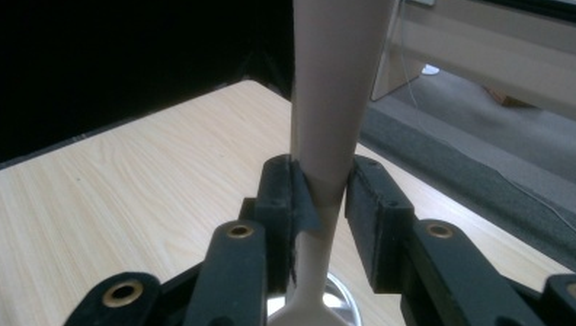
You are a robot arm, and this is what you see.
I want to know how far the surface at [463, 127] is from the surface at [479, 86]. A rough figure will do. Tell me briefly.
Roughly 0.6 metres in a straight line.

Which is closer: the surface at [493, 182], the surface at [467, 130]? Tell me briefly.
the surface at [493, 182]

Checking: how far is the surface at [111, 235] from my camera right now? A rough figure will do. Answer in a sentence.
That's 0.4 metres.

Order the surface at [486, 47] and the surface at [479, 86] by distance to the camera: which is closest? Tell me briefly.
Looks like the surface at [486, 47].

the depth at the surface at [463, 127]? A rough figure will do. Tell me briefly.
1.8 metres.

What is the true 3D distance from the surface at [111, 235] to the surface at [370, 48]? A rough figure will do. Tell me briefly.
Estimated: 0.4 metres.

